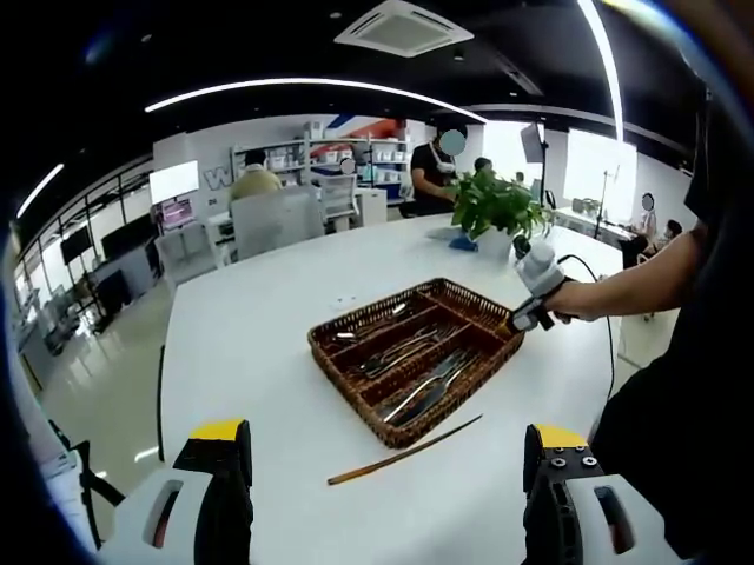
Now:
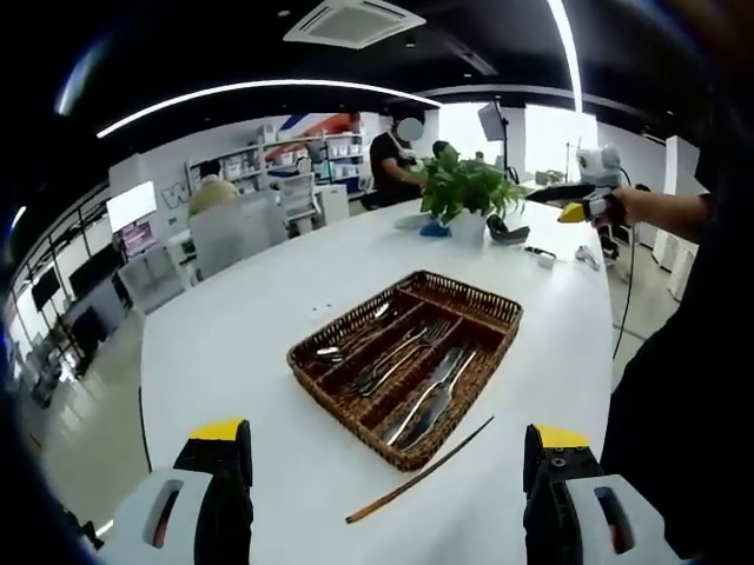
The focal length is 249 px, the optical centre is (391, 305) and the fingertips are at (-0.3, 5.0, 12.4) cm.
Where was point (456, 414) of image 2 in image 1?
[447, 406]
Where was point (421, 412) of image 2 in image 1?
[416, 400]
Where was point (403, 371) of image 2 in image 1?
[407, 361]
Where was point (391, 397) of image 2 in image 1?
[393, 381]
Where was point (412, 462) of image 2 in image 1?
[398, 438]
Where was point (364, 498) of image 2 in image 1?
[350, 465]
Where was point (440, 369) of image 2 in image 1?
[441, 365]
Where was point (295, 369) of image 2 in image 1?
[313, 345]
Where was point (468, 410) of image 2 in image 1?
[459, 404]
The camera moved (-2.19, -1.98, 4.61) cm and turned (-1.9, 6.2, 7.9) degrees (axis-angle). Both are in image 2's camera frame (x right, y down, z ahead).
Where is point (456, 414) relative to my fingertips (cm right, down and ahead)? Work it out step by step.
In image 1: (447, 406)
Lens distortion: too large to triangulate
Depth ≈ 25.7 cm
Right of the camera ≈ 7.4 cm
Down from the camera ≈ 12.5 cm
From the fingertips = (right, down, depth) - fingertips = (7.4, 12.5, 25.7) - (-0.3, 5.0, 12.4) = (7.7, 7.5, 13.3) cm
Is that point where the fingertips would close? no
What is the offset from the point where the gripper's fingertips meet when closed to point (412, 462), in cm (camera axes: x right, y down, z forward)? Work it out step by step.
In image 1: (398, 438)
Lens distortion: too large to triangulate
Depth ≈ 22.9 cm
Right of the camera ≈ 2.3 cm
Down from the camera ≈ 16.8 cm
From the fingertips = (right, down, depth) - fingertips = (2.3, 16.8, 22.9) - (-0.3, 5.0, 12.4) = (2.6, 11.8, 10.5) cm
Is that point where the fingertips would close? no
